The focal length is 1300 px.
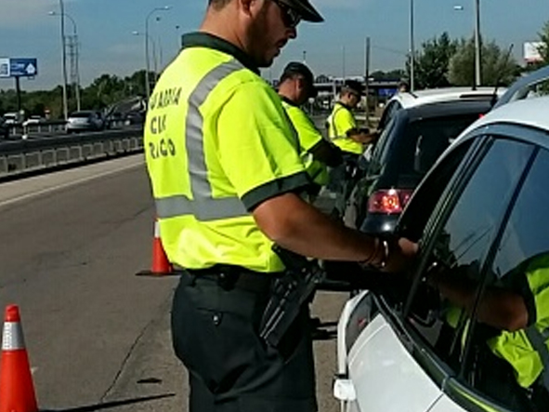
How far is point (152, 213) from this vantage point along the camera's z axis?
22.1 m

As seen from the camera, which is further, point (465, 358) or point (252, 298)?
point (252, 298)

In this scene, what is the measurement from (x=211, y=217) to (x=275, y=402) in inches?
19.9

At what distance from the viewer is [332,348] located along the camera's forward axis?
356 inches

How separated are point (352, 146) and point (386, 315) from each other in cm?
1027

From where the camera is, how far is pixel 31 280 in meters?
13.5

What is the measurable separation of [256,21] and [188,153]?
41 cm

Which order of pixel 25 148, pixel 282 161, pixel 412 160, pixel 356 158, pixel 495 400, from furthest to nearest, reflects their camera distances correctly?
pixel 25 148, pixel 356 158, pixel 412 160, pixel 282 161, pixel 495 400

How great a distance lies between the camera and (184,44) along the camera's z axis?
3.60 metres

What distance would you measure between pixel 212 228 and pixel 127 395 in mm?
4653

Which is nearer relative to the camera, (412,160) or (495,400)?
(495,400)

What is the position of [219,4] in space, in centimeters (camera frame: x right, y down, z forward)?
(-15, -54, 351)

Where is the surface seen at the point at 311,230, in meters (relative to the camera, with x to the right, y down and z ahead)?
(0.09, 0.06, 3.18)

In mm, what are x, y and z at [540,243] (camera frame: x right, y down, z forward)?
(548, 77, 2668)

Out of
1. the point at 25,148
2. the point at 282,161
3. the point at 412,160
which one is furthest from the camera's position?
the point at 25,148

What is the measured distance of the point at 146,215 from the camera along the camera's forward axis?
21.4 metres

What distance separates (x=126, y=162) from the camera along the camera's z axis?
147 feet

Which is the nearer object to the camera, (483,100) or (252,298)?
(252,298)

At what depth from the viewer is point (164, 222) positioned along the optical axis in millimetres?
3577

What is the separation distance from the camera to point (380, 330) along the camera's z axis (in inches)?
139

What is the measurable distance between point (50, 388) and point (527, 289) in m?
5.87

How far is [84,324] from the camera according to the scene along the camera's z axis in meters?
10.6

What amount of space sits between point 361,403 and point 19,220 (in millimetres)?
18273
